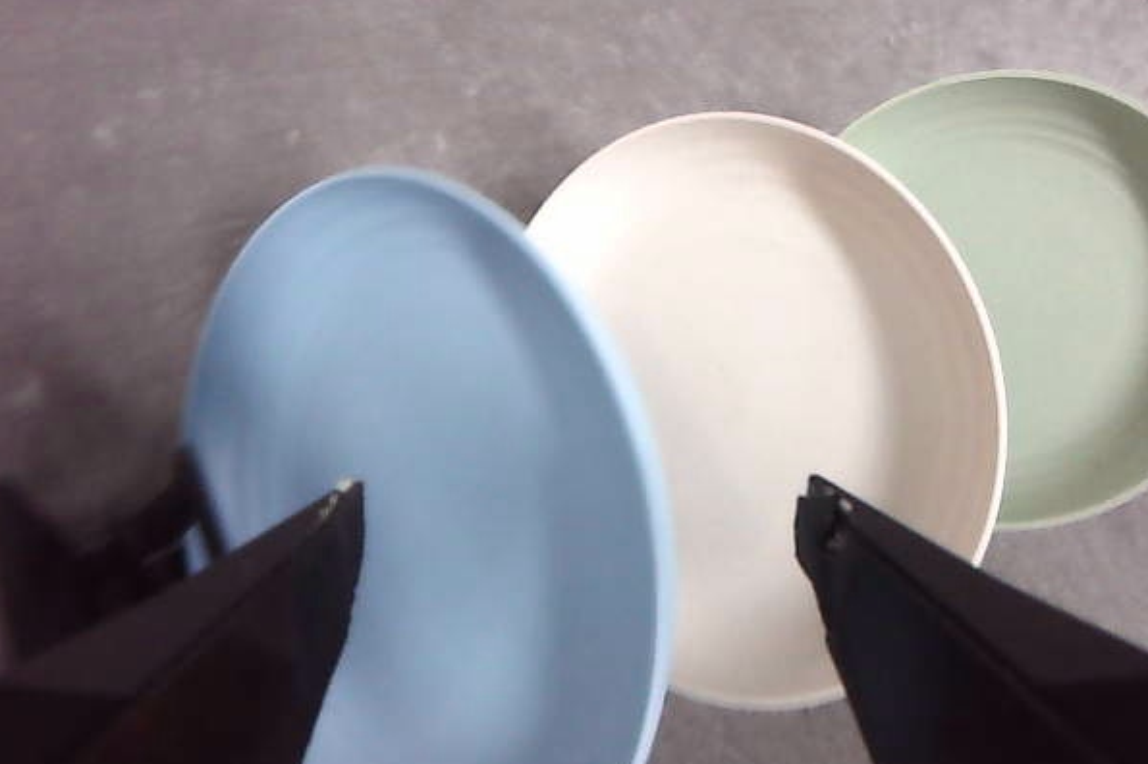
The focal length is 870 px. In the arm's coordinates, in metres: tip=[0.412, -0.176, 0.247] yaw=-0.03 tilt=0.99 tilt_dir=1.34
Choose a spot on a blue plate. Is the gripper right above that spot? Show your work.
Blue plate: pixel (435, 504)
Going straight down, the gripper lands at: (444, 689)
Offset right in the image ≈ -0.009 m
Offset up in the image ≈ 0.043 m
Image right, in the arm's axes = (cos(yaw), sin(yaw)) = (cos(-0.03), sin(-0.03)) = (1.000, -0.030)
Image up, in the arm's axes = (-sin(yaw), cos(yaw)) = (0.030, 1.000)
Move = offset right * image right + offset up * image up = -0.009 * (1.000, -0.030) + 0.043 * (0.030, 1.000) = (-0.008, 0.043) m
Goal = tip + move = (0.412, -0.176) + (-0.008, 0.043) = (0.404, -0.133) m
Length of the move = sqrt((-0.008)^2 + 0.043^2) = 0.044 m
Lined up (within 0.02 m)? 0.044 >= 0.02, so no
